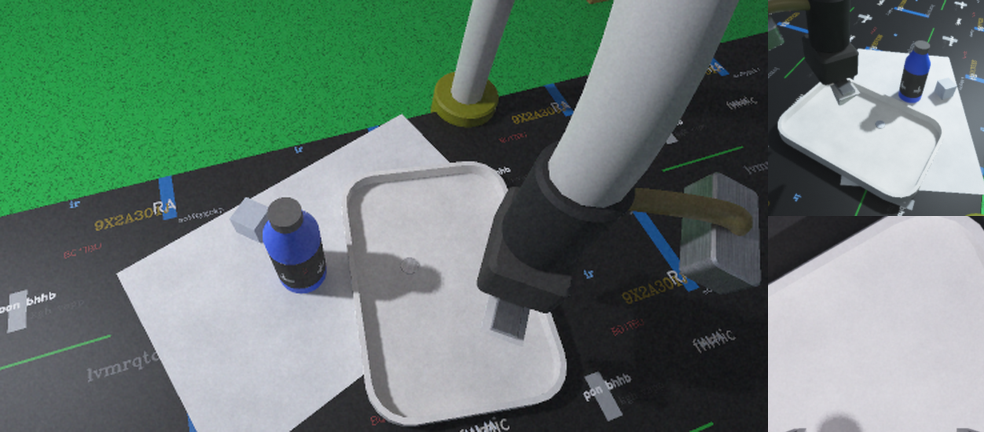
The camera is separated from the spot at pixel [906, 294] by two hundred thirty-five millimetres.
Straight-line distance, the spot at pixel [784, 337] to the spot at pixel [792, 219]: seventy-seven millimetres.
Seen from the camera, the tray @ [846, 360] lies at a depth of two hundred forty-six millimetres.
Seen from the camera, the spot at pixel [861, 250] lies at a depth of two hundred twenty-five millimetres.
